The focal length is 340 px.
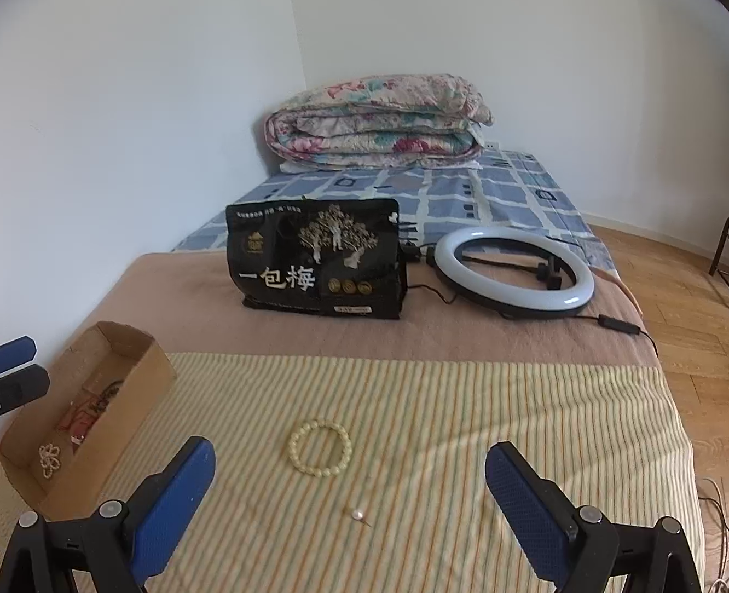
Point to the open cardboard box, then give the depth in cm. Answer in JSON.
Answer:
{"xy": [137, 370], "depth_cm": 30.3}

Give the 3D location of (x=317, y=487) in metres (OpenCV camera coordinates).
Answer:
(-0.039, 0.160, 0.250)

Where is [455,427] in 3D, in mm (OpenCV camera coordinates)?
(85, 118, 284)

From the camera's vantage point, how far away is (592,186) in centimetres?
129.5

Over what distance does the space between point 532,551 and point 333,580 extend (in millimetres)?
198

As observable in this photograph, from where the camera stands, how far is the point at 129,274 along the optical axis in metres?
0.615

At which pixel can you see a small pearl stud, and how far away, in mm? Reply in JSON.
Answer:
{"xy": [358, 516], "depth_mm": 224}

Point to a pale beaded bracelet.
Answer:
[320, 448]

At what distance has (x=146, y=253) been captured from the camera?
0.697 m

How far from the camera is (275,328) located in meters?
0.434

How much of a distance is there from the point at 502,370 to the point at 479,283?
0.123m

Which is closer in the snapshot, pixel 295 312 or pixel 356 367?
pixel 356 367

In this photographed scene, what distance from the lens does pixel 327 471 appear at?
0.260m

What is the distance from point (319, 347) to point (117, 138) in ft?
2.243

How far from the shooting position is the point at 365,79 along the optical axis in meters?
0.956

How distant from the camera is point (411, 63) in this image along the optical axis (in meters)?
1.224

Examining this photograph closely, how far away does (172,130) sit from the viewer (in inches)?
28.01

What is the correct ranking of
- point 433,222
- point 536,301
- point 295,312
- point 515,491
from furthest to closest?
point 433,222 → point 295,312 → point 536,301 → point 515,491

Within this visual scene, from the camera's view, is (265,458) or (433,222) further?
(433,222)

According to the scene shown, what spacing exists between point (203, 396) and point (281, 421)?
0.354 feet

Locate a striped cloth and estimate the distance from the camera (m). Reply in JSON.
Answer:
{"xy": [509, 401], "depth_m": 0.301}
